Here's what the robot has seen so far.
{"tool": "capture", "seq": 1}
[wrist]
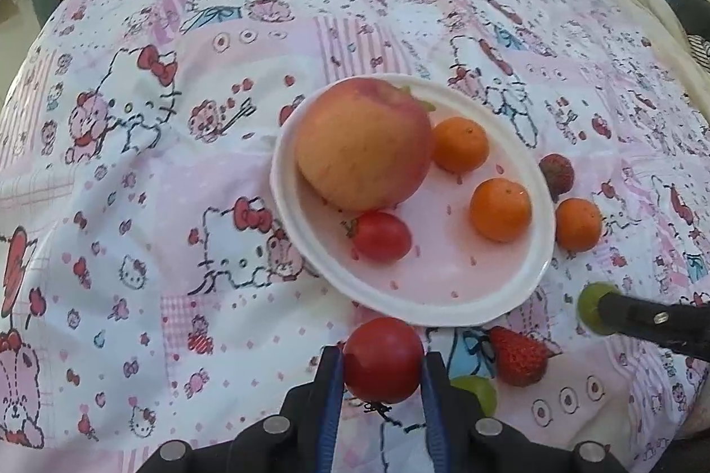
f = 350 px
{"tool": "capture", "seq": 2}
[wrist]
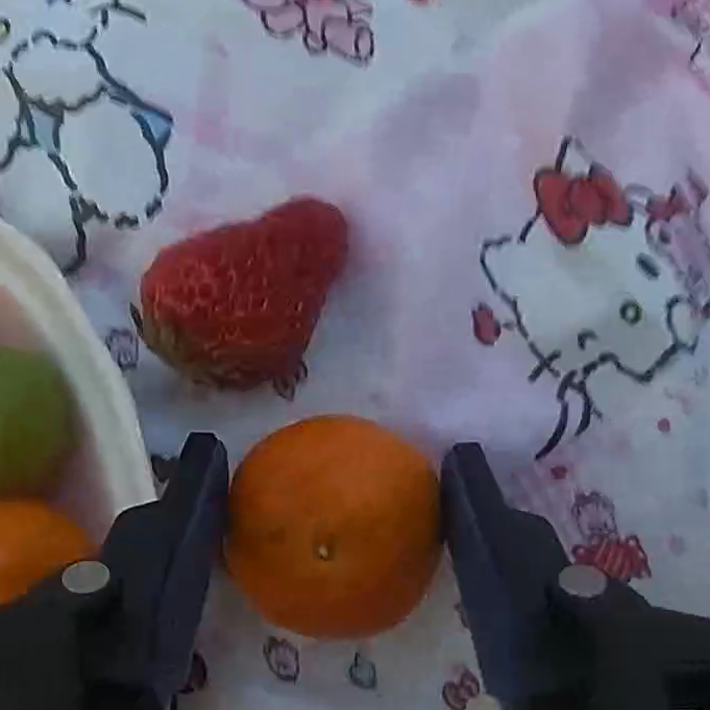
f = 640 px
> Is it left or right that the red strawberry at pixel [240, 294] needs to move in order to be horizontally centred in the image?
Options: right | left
right
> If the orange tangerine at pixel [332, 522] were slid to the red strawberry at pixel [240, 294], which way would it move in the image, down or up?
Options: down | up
up
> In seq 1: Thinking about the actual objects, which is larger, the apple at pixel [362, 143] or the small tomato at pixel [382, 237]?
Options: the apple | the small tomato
the apple
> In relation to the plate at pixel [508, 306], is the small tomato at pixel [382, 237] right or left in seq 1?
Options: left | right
left
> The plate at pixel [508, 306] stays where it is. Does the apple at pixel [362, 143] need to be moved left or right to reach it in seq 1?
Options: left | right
right
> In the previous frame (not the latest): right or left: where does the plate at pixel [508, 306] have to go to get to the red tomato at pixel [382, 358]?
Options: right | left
left
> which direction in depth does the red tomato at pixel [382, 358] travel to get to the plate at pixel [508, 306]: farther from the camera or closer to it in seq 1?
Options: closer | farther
farther
